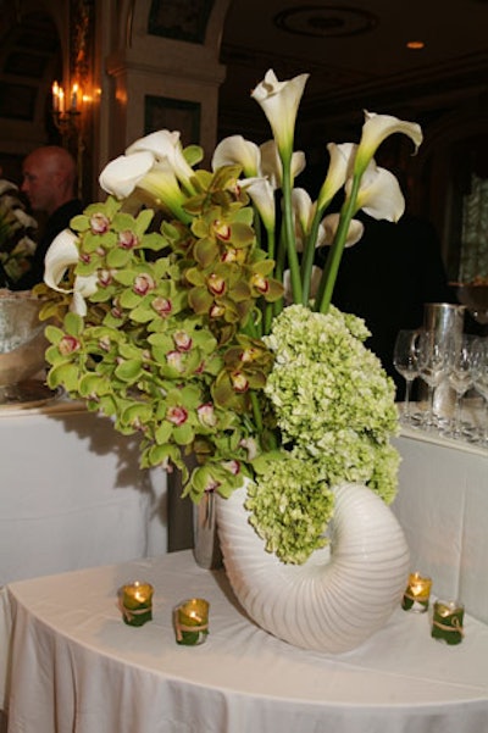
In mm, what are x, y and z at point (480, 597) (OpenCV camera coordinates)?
(386, 377, 1373)

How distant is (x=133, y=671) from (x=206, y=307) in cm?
49

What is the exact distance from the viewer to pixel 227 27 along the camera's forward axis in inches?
332

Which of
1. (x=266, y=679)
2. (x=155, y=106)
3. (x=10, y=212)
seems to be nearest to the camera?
(x=266, y=679)

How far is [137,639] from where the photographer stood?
1.18 m

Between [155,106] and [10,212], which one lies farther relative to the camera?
[155,106]

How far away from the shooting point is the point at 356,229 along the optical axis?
1369 millimetres

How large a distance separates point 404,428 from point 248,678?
0.62 meters

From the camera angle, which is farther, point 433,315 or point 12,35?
point 12,35

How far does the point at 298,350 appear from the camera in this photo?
111 centimetres

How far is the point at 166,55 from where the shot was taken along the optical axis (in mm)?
5297

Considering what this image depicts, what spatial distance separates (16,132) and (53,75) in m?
1.17

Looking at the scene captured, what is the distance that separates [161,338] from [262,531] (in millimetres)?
299

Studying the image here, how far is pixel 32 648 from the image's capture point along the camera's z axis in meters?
1.24

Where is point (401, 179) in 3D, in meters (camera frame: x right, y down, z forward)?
(2.10, -2.48, 11.13)

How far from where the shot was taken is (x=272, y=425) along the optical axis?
3.99ft

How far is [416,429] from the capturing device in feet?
5.08

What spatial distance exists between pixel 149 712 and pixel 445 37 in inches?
333

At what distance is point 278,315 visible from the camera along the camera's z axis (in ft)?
3.93

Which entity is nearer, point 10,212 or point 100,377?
point 100,377

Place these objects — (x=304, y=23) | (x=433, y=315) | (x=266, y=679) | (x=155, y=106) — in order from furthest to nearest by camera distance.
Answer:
(x=304, y=23), (x=155, y=106), (x=433, y=315), (x=266, y=679)

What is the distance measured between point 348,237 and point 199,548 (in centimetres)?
59

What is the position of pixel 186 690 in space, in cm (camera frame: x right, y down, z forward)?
(-7, 42, 108)
